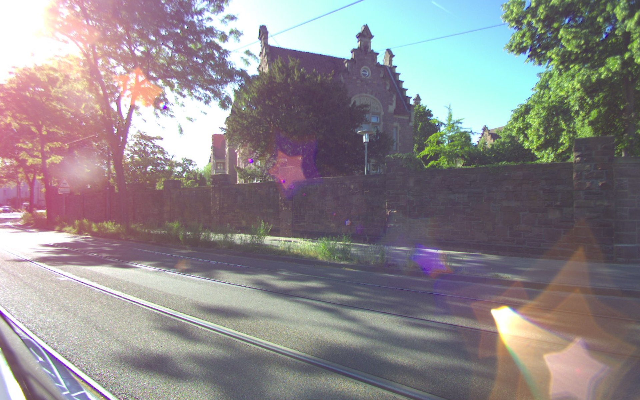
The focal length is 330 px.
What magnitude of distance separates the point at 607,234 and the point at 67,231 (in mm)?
24413

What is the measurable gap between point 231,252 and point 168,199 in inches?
432

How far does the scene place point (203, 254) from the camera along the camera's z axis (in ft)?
34.4

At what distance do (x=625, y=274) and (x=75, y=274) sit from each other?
11288 mm

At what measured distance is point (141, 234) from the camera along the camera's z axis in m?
14.8

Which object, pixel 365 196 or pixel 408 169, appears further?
pixel 365 196

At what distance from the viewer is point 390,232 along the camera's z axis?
1055 cm

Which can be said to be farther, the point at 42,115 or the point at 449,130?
the point at 449,130

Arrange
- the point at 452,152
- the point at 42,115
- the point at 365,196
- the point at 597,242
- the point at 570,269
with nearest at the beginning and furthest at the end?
1. the point at 570,269
2. the point at 597,242
3. the point at 365,196
4. the point at 42,115
5. the point at 452,152

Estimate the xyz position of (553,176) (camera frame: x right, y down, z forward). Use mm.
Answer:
(5729, -516, 7984)

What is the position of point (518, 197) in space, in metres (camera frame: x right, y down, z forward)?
(5.17, -0.03, 8.47)

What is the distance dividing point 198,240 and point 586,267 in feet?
34.7

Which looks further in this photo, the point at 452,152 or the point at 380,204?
the point at 452,152

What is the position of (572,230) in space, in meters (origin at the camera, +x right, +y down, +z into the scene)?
(5.99, 0.72, 7.73)

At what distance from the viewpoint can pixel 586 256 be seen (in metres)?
7.56

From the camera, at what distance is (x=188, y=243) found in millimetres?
11894

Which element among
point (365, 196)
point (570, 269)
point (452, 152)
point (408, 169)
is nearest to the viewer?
point (570, 269)

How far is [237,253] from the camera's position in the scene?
9949mm

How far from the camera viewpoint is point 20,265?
341 inches

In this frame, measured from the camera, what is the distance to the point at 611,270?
21.6 ft

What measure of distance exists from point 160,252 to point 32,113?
52.4 feet

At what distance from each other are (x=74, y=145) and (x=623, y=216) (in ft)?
145

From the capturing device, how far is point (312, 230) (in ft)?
41.7
